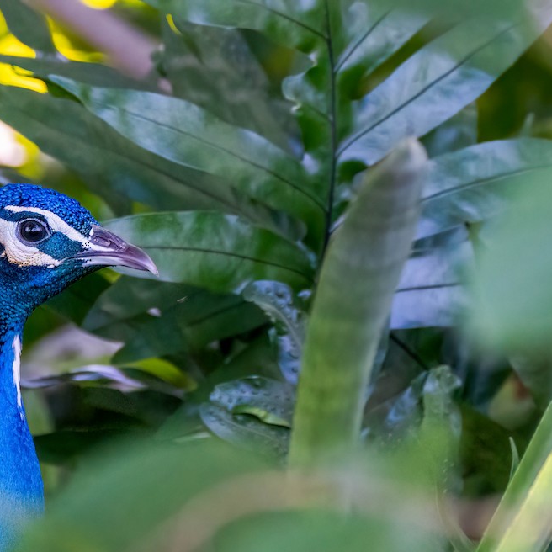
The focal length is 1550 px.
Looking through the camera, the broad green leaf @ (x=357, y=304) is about 90.4 cm away.
